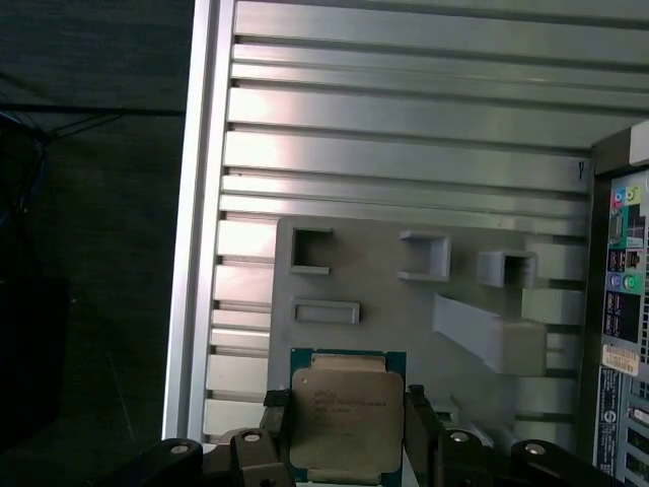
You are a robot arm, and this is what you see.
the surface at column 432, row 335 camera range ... 13.8 in.
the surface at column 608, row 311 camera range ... 13.1 in.
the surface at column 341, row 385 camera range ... 6.0 in.
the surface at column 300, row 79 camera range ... 14.2 in.
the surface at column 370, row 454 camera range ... 5.9 in.
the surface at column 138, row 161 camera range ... 47.7 in.
